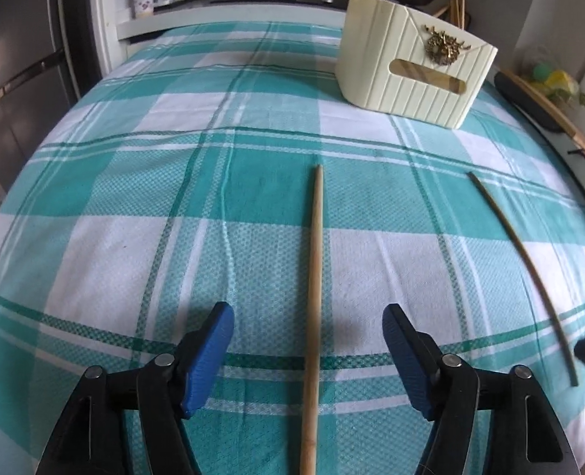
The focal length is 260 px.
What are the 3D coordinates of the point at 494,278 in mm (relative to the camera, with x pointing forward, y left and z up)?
(145, -143, -29)

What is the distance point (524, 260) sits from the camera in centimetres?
15.7

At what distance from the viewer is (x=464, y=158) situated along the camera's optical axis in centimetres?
22.6

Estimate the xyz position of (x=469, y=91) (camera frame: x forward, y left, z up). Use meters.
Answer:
(0.211, -0.194, 0.165)

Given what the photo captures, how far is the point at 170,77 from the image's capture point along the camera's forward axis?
0.898ft

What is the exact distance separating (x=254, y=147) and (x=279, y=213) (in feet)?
0.222

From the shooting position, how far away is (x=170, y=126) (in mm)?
206

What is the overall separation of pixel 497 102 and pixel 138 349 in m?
0.701

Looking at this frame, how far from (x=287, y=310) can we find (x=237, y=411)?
0.055 meters

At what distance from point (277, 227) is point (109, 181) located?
13.7 cm

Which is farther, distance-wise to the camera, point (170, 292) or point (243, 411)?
point (170, 292)

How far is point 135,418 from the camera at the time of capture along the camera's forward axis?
0.278 ft

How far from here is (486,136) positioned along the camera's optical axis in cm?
27.4

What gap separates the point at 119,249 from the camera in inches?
5.28

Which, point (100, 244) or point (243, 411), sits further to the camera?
point (100, 244)

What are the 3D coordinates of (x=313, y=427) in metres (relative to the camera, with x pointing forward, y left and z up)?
(0.093, -0.008, -0.082)

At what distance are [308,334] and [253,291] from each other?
3.5 centimetres

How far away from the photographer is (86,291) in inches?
4.58

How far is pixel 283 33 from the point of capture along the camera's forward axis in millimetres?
432

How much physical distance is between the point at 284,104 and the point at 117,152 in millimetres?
164

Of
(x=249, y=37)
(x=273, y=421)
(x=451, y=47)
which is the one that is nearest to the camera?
(x=273, y=421)

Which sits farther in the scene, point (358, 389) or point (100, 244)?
point (100, 244)

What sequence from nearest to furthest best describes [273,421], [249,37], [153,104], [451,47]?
[273,421] → [451,47] → [153,104] → [249,37]
